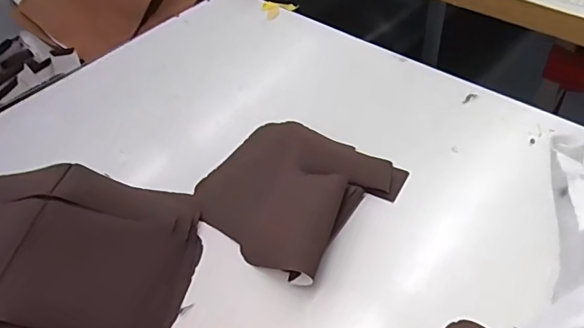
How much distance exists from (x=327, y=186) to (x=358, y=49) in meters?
0.225

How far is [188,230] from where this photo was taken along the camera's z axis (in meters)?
0.395

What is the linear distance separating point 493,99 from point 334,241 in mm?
225

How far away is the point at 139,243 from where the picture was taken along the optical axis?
1.255 ft

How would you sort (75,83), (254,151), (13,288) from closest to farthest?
(13,288), (254,151), (75,83)

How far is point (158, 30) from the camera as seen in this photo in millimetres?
611

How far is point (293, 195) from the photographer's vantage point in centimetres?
40.1

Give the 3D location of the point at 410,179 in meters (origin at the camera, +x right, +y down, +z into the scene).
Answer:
(0.101, 0.013, 0.424)

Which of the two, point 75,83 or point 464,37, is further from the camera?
point 464,37

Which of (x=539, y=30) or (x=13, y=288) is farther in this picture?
(x=539, y=30)

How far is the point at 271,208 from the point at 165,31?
1.051 ft

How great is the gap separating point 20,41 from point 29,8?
3.22 inches

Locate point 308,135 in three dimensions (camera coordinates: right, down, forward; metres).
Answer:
(0.015, -0.026, 0.457)

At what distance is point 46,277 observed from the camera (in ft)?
1.186

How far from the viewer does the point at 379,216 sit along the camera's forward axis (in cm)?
40.3

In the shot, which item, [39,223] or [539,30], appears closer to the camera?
[39,223]

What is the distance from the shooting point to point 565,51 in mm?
894

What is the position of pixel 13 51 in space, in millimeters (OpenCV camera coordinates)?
(-342, -138, 618)

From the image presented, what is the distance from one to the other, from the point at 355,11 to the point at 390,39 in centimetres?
14.8

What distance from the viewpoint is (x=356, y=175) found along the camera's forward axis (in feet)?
1.338

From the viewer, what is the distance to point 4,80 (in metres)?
0.608

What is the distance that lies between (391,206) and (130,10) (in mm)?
502

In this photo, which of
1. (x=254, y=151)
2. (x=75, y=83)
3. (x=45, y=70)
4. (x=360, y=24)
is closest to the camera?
(x=254, y=151)
